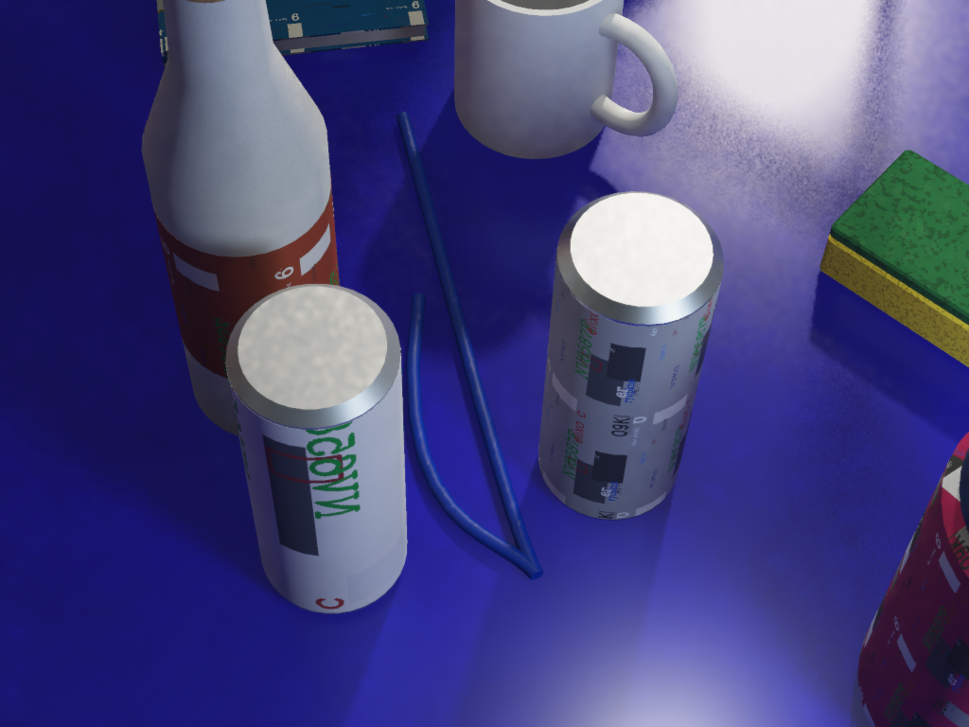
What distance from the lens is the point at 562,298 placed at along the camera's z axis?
555 millimetres

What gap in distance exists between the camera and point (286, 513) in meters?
0.564

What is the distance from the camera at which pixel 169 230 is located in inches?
22.54

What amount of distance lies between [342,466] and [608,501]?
0.131 meters

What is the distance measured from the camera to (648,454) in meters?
0.608

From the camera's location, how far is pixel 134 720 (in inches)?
23.66

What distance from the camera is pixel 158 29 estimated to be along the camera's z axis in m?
0.782

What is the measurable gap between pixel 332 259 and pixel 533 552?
0.129 metres

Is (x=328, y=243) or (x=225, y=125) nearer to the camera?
(x=225, y=125)

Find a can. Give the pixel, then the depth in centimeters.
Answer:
[322, 443], 52.3 centimeters

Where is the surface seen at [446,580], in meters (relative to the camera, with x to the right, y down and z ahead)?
(-0.014, 0.079, 0.633)

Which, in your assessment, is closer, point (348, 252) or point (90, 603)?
point (90, 603)

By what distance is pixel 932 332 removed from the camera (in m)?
0.689

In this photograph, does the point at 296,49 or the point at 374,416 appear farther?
the point at 296,49

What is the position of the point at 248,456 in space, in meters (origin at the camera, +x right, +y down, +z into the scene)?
(-0.075, 0.029, 0.552)

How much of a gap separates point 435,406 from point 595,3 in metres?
0.169

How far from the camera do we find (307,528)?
0.568 m

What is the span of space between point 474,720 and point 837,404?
0.193 metres
